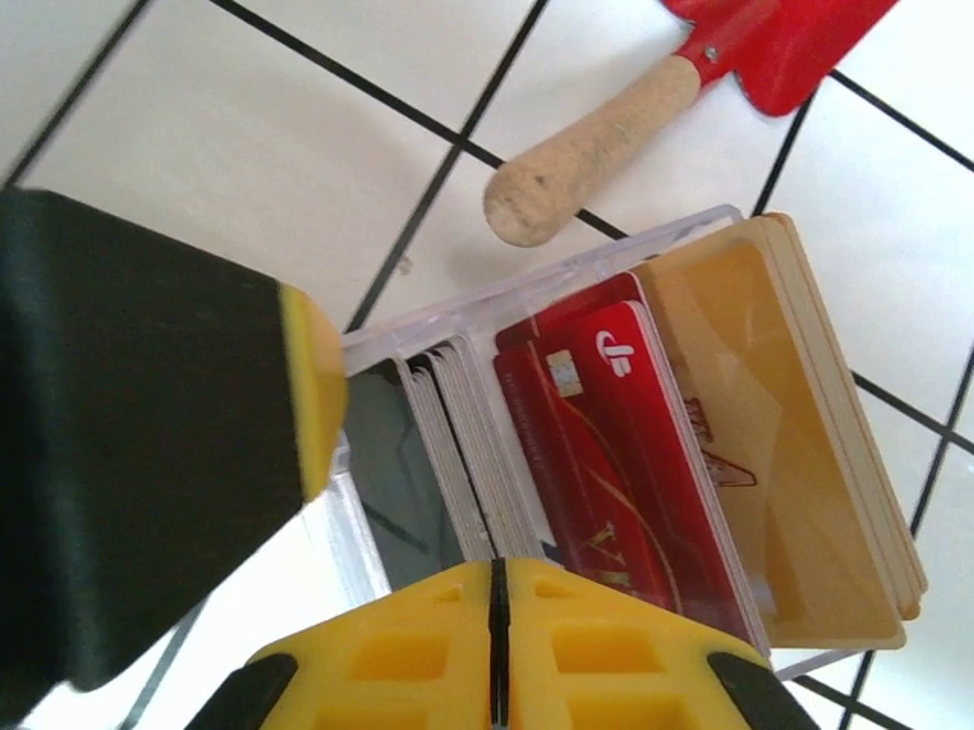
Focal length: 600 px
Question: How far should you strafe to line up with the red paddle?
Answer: That's 4.1 cm right.

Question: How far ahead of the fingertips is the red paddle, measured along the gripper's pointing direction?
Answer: The red paddle: 11.6 cm.

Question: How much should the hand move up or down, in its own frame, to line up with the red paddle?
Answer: You need 6.2 cm up.

